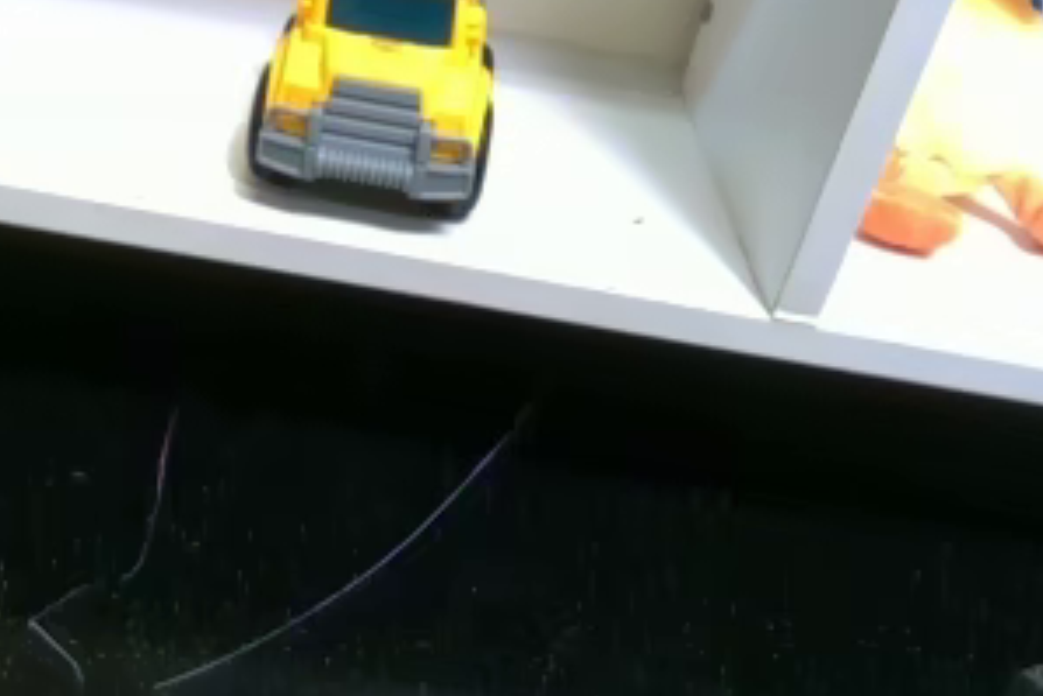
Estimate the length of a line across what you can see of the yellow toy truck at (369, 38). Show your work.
Physical size ≈ 5.3 cm
Endpoints: (288, 22), (491, 64)
Size in the image = √((491 - 288)² + (64 - 22)²) = 207 px
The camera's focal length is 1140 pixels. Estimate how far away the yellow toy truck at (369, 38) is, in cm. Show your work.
Distance = focal length × physical size / size in the image = 1140 × 5.3 / 207 = 29.2 cm
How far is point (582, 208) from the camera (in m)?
0.333
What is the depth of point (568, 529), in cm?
36.1
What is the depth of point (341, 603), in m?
0.319
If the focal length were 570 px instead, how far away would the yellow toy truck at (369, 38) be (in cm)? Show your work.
Distance = focal length × physical size / size in the image = 570 × 5.3 / 207 = 14.6 cm
